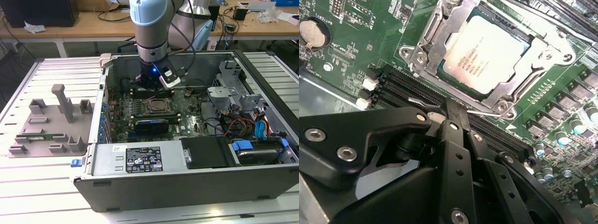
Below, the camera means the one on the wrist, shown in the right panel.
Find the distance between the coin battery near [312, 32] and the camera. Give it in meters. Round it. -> Estimated at 0.16 meters.
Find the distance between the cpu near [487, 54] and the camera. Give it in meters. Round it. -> Estimated at 0.14 meters.
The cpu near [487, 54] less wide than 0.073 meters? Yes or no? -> yes
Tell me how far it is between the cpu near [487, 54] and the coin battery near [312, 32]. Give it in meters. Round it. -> I'd say 0.13 meters.
